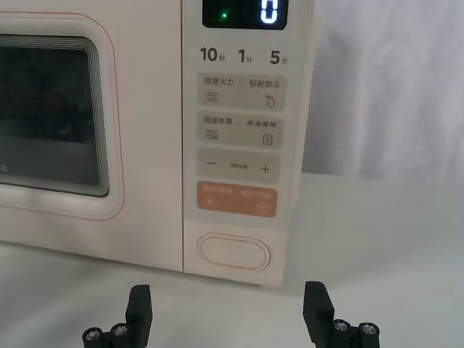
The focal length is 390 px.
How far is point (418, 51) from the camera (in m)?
0.55
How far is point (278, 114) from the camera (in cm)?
25.4
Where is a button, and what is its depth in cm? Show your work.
Pixel: (231, 249)
Edges: (197, 246), (269, 256)
Size in the image = √((269 - 197)² + (256 - 246)²) = 73 px
Physical size ≈ 5.7 cm
Distance from the camera = focal length · physical size / size in the image = 390 · 5.7 / 73 = 30.5 cm
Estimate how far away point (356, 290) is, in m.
0.33
